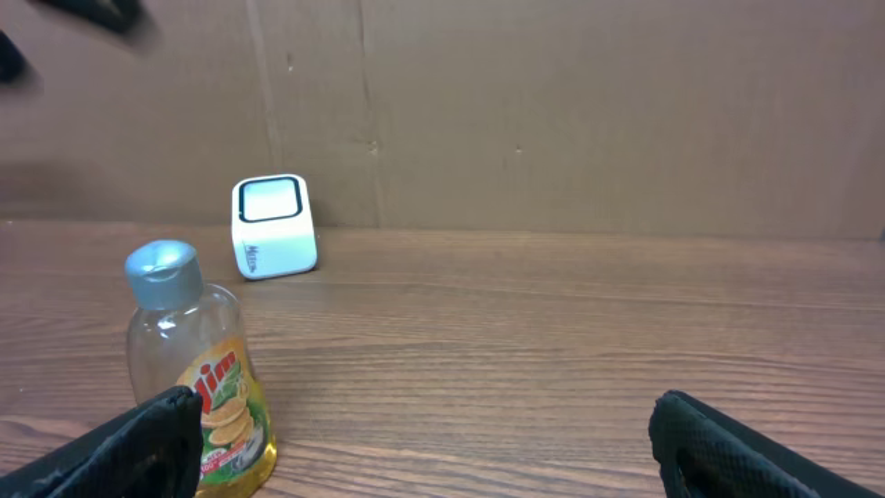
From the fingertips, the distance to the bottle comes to 18.4 cm.
